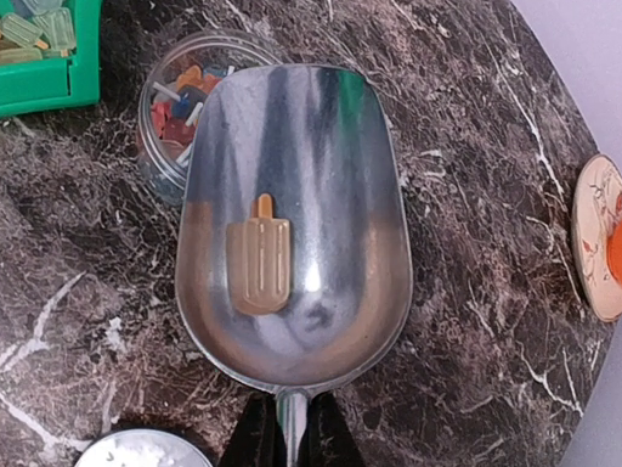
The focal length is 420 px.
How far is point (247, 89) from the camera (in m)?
0.122
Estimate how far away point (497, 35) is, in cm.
39.1
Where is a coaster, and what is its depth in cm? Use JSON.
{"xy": [600, 202], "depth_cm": 41.8}
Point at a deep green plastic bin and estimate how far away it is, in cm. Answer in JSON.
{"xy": [10, 90], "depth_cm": 16.5}
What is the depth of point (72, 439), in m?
0.178
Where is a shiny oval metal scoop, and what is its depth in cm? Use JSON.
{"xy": [295, 282], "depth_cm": 9.4}
